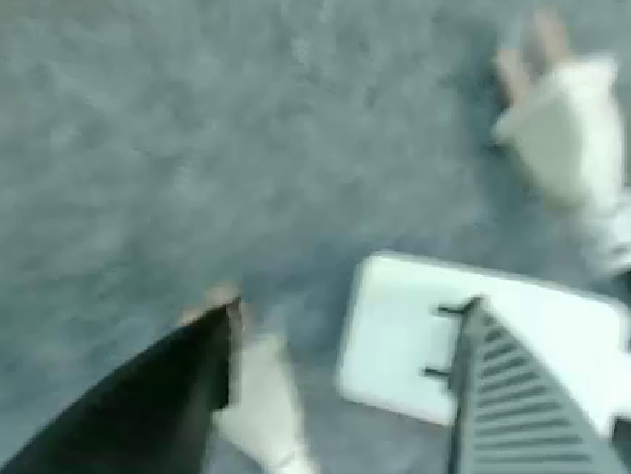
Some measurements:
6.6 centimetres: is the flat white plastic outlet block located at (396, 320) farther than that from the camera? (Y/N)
Y.
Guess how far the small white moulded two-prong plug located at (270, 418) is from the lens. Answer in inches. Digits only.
6.0
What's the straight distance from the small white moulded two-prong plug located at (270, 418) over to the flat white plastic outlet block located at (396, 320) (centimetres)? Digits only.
3.7
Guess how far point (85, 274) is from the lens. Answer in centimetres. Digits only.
16.9
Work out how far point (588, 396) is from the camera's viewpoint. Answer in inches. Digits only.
5.3
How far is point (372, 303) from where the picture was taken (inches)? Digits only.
5.9
